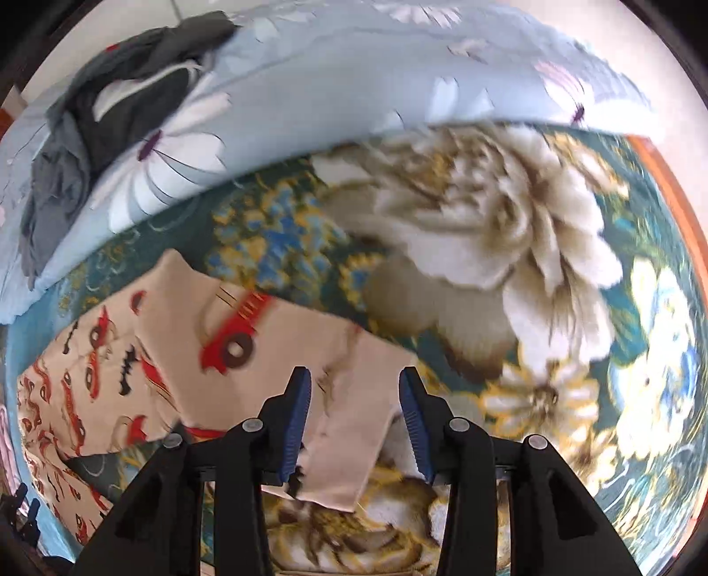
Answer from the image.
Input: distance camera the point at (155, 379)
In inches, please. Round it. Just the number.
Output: 6
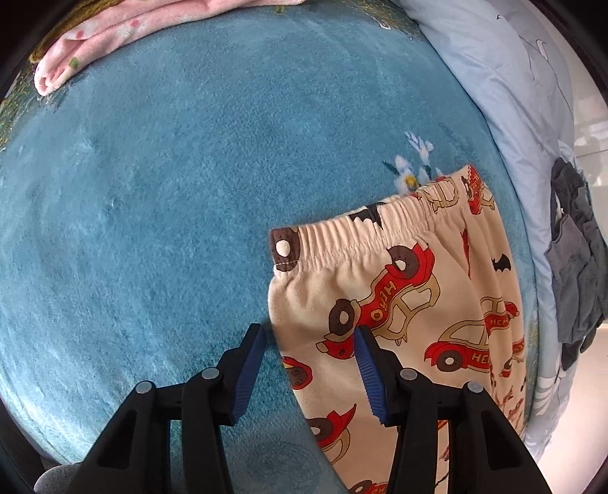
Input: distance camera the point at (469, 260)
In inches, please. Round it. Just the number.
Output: 7
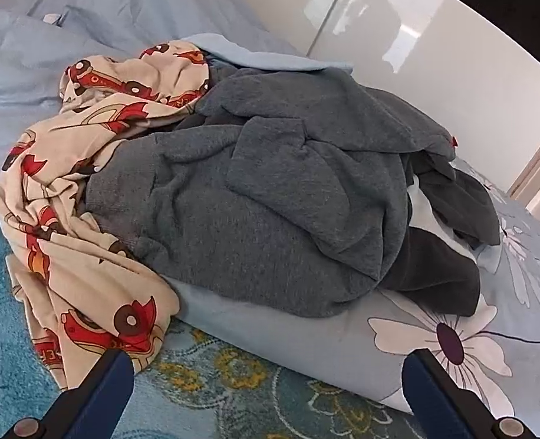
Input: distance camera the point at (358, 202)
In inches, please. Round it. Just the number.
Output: 11
